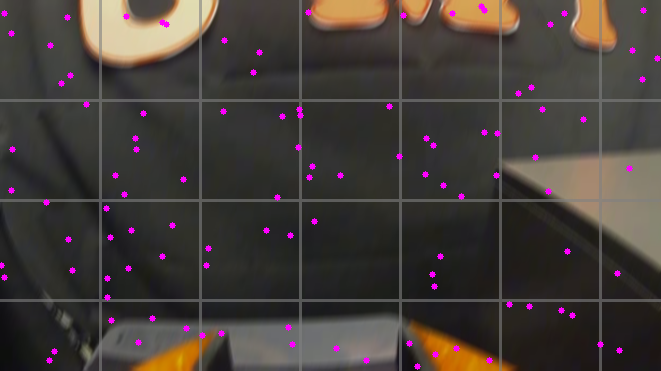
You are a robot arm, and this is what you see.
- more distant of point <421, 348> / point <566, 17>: Point <566, 17>.
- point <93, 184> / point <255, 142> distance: 0.371 m.
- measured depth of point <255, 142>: 0.599 m.
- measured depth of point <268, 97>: 0.572 m.
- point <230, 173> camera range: 0.618 m.
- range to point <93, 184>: 0.615 m.
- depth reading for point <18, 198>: 0.532 m.
